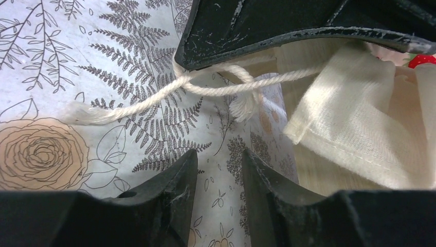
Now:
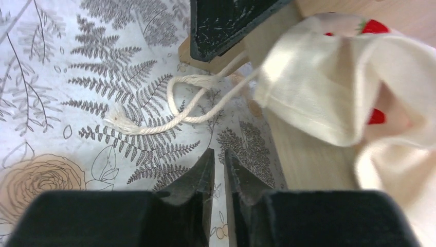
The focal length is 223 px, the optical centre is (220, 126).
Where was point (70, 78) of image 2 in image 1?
[93, 43]
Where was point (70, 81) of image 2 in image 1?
[93, 46]
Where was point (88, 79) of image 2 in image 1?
[112, 49]
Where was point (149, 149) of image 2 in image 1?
[161, 139]
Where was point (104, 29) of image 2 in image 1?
[137, 3]
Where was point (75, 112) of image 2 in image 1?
[92, 79]
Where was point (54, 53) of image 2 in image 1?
[82, 11]
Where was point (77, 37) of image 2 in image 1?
[109, 4]
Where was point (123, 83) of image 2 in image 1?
[146, 63]
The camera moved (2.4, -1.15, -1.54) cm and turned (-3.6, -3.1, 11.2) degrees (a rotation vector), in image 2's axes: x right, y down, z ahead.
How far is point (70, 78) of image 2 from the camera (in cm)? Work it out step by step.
Match in image 1: (93, 43)
Lens distortion: small
With the camera's turn undone = (93, 43) rotated by (3.6, 3.1, -11.2) degrees = (91, 55)
Disparity in y = 55 - 78 = -23 px
Pixels from centre = 55 - 126 = -71 px
Depth = (focal length * move down - pixels from centre * move ahead) / disparity = (223 * (-1.15) - (-71) * (-1.54)) / (-23) = (-256.45 - 109.34) / (-23) = -365.79 / (-23) = 15.9 cm
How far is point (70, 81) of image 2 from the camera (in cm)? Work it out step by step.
Match in image 1: (93, 46)
Lens distortion: small
With the camera's turn undone = (93, 46) rotated by (3.6, 3.1, -11.2) degrees = (92, 58)
Disparity in y = 58 - 81 = -23 px
Pixels from centre = 58 - 126 = -68 px
Depth = (focal length * move down - pixels from centre * move ahead) / disparity = (223 * (-1.15) - (-68) * (-1.54)) / (-23) = (-256.45 - 104.72) / (-23) = -361.17 / (-23) = 15.7 cm
